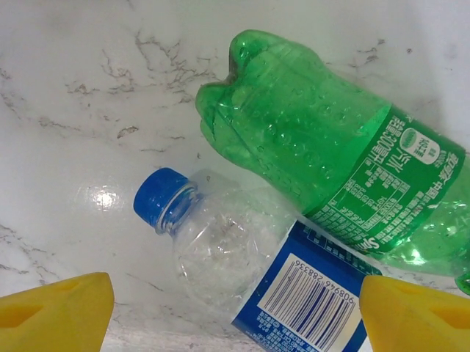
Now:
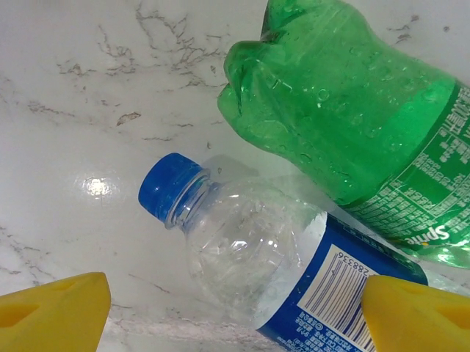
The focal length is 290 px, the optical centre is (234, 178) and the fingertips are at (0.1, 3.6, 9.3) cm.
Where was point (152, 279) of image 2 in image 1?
[147, 278]
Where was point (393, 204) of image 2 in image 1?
[333, 219]
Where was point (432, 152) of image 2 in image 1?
[359, 178]
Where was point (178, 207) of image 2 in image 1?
[166, 216]
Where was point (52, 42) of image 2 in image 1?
[61, 65]
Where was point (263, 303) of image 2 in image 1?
[232, 302]
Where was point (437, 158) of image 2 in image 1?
[363, 183]
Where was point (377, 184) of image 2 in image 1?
[320, 202]
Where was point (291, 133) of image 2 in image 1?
[254, 156]
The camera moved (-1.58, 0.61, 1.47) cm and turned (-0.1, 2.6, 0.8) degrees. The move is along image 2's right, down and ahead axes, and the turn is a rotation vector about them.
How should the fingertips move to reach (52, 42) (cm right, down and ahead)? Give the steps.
In image 1: (61, 65)
Lens distortion: small
With the camera's turn undone = (61, 65) rotated by (0.1, -2.6, -0.8) degrees = (41, 64)
Parallax in y = 64 - 42 = 22 px
Pixels from centre = 64 - 178 = -114 px
Depth = (focal length × move down - pixels from centre × move ahead) / parallax = (290 × 0.61 - (-114) × 1.47) / 22 = (176.9 - (-167.58)) / 22 = 344.48 / 22 = 15.7 cm
Right of the camera ≈ -10.0 cm
Down from the camera ≈ -7.5 cm
Offset = (right, down, depth) - fingertips = (-10.0, -7.5, 15.7) - (0.1, 3.6, 9.3) = (-10.1, -11.1, 6.4) cm
Would closing now pinch that exact spot? no
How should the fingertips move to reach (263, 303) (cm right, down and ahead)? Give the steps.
In image 1: (232, 302)
Lens distortion: small
With the camera's turn undone = (232, 302) rotated by (0.1, -2.6, -0.8) degrees = (221, 302)
Parallax in x = 221 - 263 = -42 px
Pixels from centre = 221 - 234 = -13 px
Depth = (focal length × move right - pixels from centre × move ahead) / parallax = (290 × (-1.58) - (-13) × 1.47) / (-42) = (-458.2 - (-19.11)) / (-42) = -439.09 / (-42) = 10.5 cm
Right of the camera = (x - centre x) × depth / focal length = (263 - 234) × 10.5 / 290 = 1.1 cm
Down from the camera = (y - centre y) × depth / focal length = (303 - 178) × 10.5 / 290 = 4.5 cm
Offset = (right, down, depth) - fingertips = (1.1, 4.5, 10.5) - (0.1, 3.6, 9.3) = (1.0, 0.9, 1.2) cm
Would closing now pinch that exact spot? maybe
